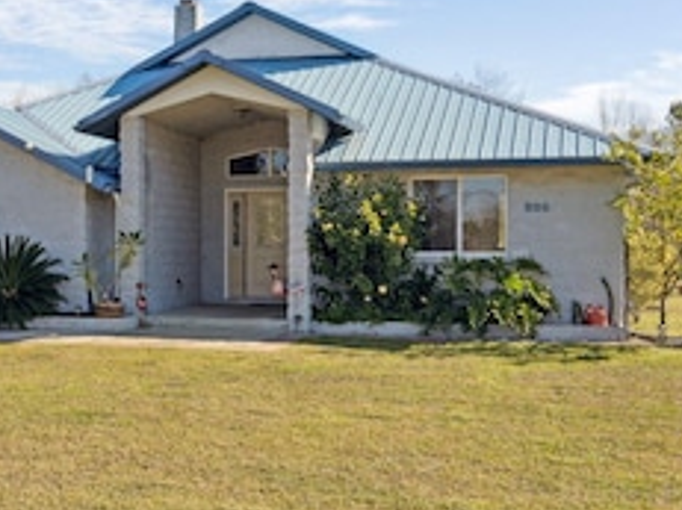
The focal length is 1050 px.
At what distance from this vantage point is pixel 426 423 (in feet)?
31.3

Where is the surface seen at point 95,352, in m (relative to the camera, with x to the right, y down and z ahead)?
(-3.32, 1.33, 14.01)

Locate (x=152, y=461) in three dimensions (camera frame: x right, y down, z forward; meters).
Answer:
(-1.40, 1.53, 7.71)

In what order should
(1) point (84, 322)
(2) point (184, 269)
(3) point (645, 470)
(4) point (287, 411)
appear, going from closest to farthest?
1. (3) point (645, 470)
2. (4) point (287, 411)
3. (1) point (84, 322)
4. (2) point (184, 269)

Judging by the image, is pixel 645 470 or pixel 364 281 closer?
pixel 645 470

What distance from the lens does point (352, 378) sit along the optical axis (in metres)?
12.1

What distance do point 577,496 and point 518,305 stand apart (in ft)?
31.3

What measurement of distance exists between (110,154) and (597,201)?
824cm

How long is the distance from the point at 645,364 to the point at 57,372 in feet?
23.8

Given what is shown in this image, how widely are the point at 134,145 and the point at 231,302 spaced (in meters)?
4.90

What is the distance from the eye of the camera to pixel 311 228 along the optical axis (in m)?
17.0

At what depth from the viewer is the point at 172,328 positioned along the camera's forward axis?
55.2ft

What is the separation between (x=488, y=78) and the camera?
178 ft

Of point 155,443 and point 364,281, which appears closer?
point 155,443

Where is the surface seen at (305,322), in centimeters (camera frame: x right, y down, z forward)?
(-60, 106, 1671)

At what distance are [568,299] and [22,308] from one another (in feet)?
28.6

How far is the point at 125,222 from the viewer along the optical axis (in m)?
16.8

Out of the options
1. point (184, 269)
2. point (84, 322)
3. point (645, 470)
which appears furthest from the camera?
point (184, 269)

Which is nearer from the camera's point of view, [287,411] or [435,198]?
[287,411]

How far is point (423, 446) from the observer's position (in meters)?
8.57

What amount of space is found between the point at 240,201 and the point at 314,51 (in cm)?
374

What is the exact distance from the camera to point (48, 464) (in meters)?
7.46

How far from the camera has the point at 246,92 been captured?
1671 centimetres
